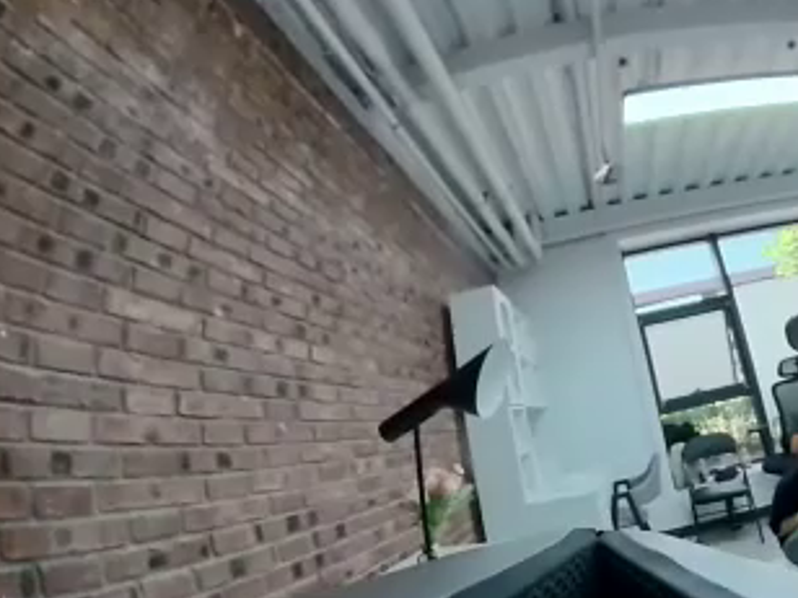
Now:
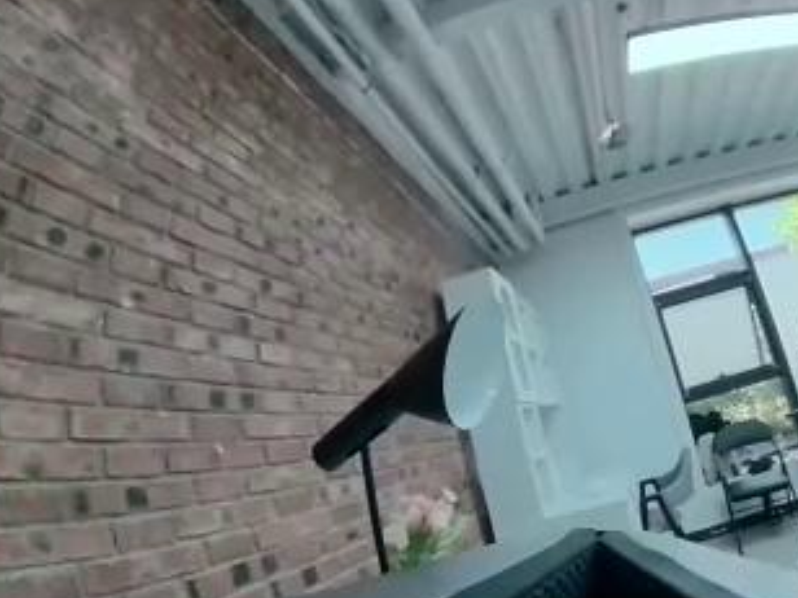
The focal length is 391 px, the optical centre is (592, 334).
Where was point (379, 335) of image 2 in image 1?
[398, 340]
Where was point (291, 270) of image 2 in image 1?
[334, 286]
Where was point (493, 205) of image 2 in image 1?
[496, 224]
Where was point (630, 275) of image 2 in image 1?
[618, 293]
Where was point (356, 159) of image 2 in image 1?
[383, 185]
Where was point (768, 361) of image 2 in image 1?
[740, 380]
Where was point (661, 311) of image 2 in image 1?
[644, 328]
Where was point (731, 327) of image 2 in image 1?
[709, 347]
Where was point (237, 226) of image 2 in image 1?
[295, 250]
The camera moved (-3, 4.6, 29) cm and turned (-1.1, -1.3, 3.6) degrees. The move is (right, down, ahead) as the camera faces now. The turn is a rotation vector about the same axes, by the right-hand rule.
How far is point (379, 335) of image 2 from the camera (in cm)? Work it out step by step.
In image 1: (398, 340)
Lens distortion: too large to triangulate
Depth by eye ≈ 131.5 cm
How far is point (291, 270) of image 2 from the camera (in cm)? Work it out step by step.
In image 1: (334, 286)
Lens distortion: too large to triangulate
Depth by eye ≈ 92.9 cm
